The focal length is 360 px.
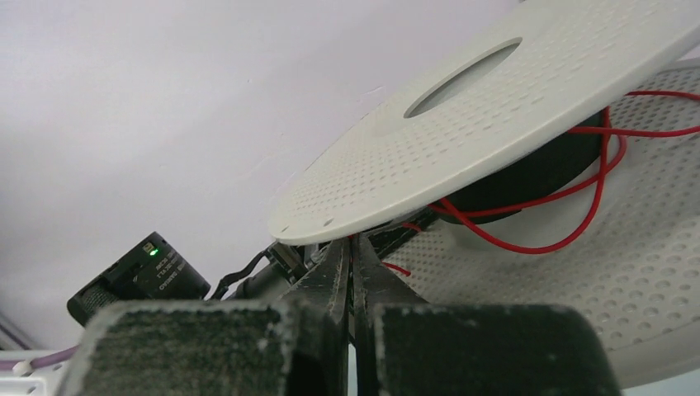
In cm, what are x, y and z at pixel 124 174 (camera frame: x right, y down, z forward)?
(-34.9, -3.8, 53.7)

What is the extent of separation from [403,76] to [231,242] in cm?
40.7

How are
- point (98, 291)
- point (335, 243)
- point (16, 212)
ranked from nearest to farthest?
1. point (335, 243)
2. point (98, 291)
3. point (16, 212)

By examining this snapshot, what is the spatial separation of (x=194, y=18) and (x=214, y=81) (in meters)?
0.090

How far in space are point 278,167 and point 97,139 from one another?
266 millimetres

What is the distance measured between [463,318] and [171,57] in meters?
0.601

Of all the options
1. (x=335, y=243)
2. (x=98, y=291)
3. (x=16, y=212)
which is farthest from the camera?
(x=16, y=212)

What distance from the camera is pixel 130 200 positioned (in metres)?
0.547

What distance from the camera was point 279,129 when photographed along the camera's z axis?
22.76 inches

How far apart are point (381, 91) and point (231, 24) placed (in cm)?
25.6

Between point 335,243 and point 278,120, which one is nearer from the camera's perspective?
point 335,243

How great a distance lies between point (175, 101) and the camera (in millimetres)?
533

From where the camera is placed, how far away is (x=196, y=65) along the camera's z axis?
0.529 meters

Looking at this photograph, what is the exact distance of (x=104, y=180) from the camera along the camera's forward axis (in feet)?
1.746

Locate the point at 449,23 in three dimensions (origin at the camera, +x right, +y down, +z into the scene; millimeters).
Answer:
(166, -304, 608)

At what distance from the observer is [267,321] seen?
3.3 cm

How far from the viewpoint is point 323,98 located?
1.919 ft

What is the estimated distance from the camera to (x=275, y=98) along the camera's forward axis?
566mm

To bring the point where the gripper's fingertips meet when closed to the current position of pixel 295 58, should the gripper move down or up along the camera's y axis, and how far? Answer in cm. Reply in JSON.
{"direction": "up", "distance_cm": 24.0}

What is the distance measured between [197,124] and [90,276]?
296 millimetres

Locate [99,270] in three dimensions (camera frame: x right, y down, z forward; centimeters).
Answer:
(-40.1, 11.2, 55.6)

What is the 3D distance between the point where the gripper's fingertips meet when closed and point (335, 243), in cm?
2.4

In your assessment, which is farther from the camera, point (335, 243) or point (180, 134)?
point (180, 134)

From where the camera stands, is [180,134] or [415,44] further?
[415,44]

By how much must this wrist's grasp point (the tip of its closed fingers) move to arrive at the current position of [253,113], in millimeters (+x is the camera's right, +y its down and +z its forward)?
(-157, -154, 414)

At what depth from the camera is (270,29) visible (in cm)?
54.2

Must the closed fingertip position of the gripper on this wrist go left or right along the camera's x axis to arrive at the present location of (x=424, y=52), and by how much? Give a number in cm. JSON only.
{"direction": "right", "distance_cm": 12.4}
